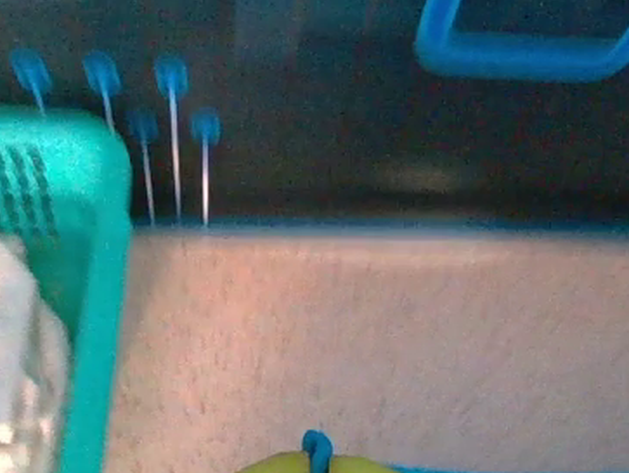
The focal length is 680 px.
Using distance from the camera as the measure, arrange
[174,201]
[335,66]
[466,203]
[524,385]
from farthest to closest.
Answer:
[466,203] > [174,201] > [524,385] > [335,66]

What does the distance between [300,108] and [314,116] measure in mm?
12

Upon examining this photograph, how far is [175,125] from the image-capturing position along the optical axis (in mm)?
401

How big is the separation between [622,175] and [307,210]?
225 mm

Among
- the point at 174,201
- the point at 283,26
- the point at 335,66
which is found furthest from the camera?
the point at 174,201

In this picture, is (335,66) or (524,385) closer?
(335,66)

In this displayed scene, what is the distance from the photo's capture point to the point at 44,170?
379mm

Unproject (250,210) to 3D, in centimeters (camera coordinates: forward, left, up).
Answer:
(48.1, 4.6, 1.8)

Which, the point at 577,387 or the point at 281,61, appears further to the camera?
the point at 577,387

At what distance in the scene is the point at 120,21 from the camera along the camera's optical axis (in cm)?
33.7

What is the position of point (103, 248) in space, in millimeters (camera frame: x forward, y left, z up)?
(328, 103, -6)

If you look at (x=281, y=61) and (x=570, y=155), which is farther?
(x=570, y=155)

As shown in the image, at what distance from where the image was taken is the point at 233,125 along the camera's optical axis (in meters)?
0.405

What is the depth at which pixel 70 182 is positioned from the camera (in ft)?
1.261

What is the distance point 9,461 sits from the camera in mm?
328

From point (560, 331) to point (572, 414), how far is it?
0.058 meters

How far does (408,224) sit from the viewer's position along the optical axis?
0.491m

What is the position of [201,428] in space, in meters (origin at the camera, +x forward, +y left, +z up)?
(0.391, 0.066, -0.112)

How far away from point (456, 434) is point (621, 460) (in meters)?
0.106

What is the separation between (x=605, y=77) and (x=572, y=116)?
34 mm

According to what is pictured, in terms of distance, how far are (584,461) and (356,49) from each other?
0.283m

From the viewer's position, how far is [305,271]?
458 millimetres

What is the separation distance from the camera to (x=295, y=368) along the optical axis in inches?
16.53
